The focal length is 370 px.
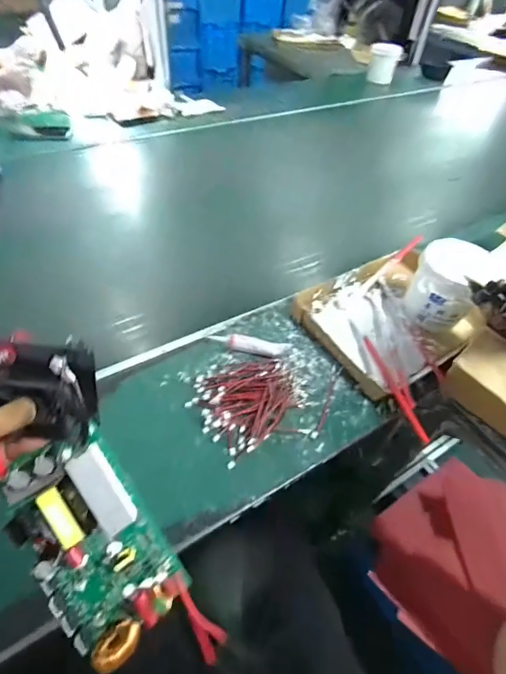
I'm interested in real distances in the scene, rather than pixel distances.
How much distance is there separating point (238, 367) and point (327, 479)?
789 mm

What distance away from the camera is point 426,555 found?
0.88 meters

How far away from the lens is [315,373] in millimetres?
591

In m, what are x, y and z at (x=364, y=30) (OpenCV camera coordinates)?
(0.612, -1.686, 2.059)

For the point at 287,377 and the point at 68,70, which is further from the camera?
the point at 68,70

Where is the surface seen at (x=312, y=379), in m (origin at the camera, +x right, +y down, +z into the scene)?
(0.095, 0.070, 0.587)

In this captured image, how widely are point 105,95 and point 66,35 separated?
1.094 feet

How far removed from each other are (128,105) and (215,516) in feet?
5.17

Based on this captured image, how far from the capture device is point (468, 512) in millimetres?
1035

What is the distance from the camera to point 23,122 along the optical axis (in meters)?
1.14

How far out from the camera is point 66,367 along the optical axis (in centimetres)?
30.4

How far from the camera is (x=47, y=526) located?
0.28m

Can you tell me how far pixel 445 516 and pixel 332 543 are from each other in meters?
0.36

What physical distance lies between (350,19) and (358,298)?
7.116 ft

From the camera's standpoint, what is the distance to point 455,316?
0.64m

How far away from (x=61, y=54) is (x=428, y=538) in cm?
192.8

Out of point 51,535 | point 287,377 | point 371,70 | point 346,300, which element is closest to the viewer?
point 51,535

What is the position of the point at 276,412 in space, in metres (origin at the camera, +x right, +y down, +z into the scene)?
(0.033, 0.109, 0.524)

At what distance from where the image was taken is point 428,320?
664mm

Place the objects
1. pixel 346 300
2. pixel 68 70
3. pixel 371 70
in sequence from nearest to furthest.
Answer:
pixel 346 300
pixel 68 70
pixel 371 70

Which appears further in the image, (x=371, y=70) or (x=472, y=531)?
(x=371, y=70)

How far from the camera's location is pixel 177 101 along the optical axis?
1271mm

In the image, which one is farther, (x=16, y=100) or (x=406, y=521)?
(x=16, y=100)
